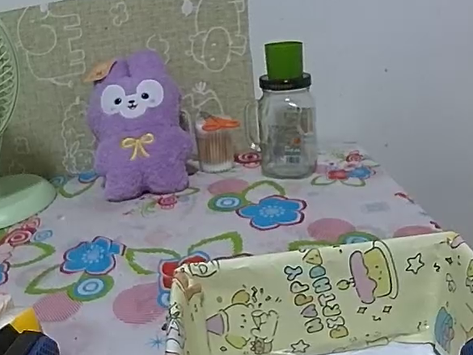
where is the box at column 420, row 291 relative to the purple plush toy at column 141, row 145 in camera left/right, up/down, forward/back terms?

Right by 0.273 m / down by 0.138 m / back by 0.324 m.

Is the purple plush toy narrow enough to fit between fingers with a 0.09 m opening?

No.

